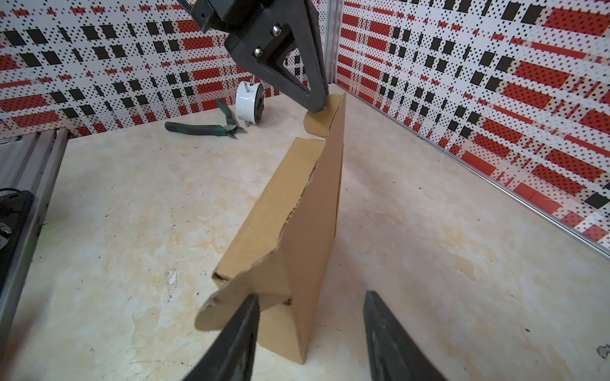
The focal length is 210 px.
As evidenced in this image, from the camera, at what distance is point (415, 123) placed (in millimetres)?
580

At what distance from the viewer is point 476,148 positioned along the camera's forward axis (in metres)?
0.478

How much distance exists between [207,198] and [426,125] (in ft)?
1.784

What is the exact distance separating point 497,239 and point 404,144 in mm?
244

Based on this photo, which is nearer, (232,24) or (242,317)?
(242,317)

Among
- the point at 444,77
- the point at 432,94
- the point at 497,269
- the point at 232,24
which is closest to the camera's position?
the point at 232,24

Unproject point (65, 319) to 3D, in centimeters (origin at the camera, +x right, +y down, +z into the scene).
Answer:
(-27.2, 13.9, 23.8)

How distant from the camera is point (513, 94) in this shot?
392 mm

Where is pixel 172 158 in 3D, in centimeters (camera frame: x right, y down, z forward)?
(-27.8, -5.2, 43.2)

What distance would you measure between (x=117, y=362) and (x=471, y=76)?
684mm

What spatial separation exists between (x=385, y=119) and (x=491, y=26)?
0.247 metres

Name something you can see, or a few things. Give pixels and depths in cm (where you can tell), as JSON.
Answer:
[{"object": "beige marbled tabletop", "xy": [412, 230], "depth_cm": 33.6}, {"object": "red plaid perforated wall", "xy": [115, 66], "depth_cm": 47.7}, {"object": "paper box", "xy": [313, 215]}]

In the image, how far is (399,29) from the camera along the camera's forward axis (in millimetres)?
523

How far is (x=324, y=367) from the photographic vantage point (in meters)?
0.218

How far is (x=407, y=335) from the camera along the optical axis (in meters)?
0.065

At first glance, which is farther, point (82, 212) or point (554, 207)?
point (554, 207)

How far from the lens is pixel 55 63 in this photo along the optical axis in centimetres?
42.9

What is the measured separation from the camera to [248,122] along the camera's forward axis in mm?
519
